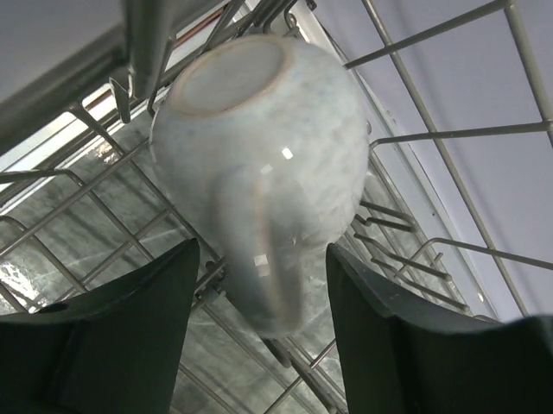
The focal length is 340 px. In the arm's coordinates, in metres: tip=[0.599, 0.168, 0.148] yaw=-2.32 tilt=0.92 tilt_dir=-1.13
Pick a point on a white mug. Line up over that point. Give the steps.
White mug: pixel (259, 129)
Going straight down, the gripper lands at: (197, 223)
Offset right in the picture ≈ -0.013 m (measured in the arm's xy plane; from this camera angle, the point appears right of the landing spot)
Offset up in the picture ≈ 0.046 m
Picture right, in the arm's axes = (cos(yaw), sin(yaw)) = (cos(-2.32), sin(-2.32)) = (-0.681, -0.732)
Picture up, in the arm's axes = (-sin(yaw), cos(yaw)) = (0.732, -0.681)
Move = offset right * picture right + offset up * picture up = -0.013 * (-0.681, -0.732) + 0.046 * (0.732, -0.681) = (0.043, -0.022) m
Target = tip + move = (0.599, 0.168) + (0.043, -0.022) = (0.642, 0.146) m
Distance to move = sqrt(0.043^2 + (-0.022)^2) = 0.048 m
Lined up before moving (within 0.02 m)? 0.048 >= 0.02, so no
